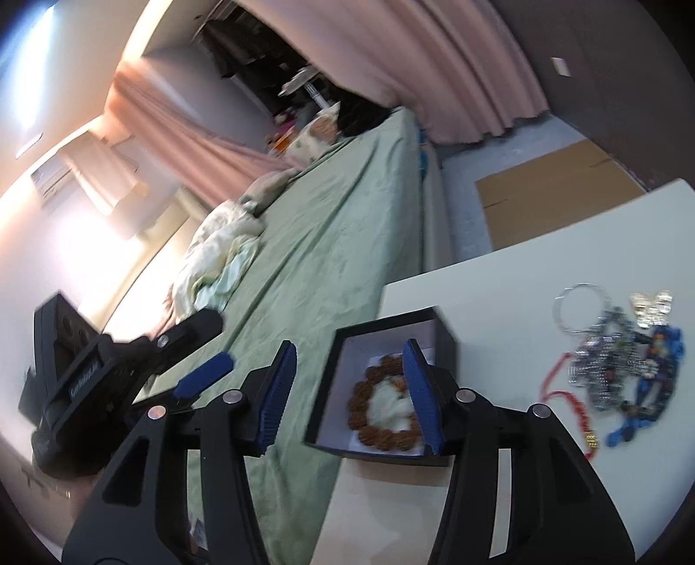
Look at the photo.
Q: What's the camera's distance to pixel 200,139?
[1] 0.88 m
[2] 1.60 m
[3] 2.91 m
A: 2
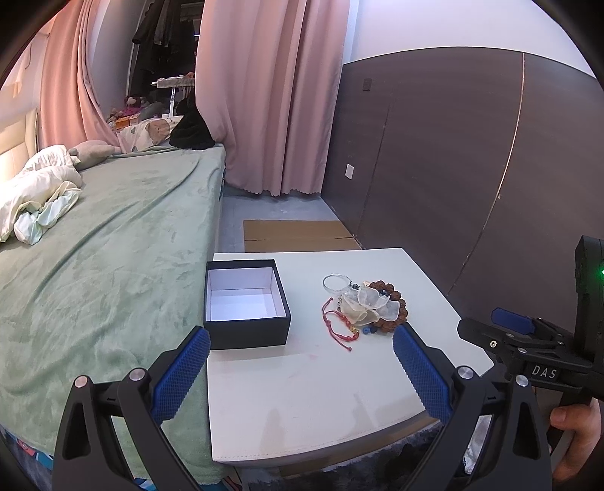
Q: What's the camera's distance to pixel 498,234?
[1] 0.36 m
[2] 0.24 m
[3] 0.53 m
A: 3
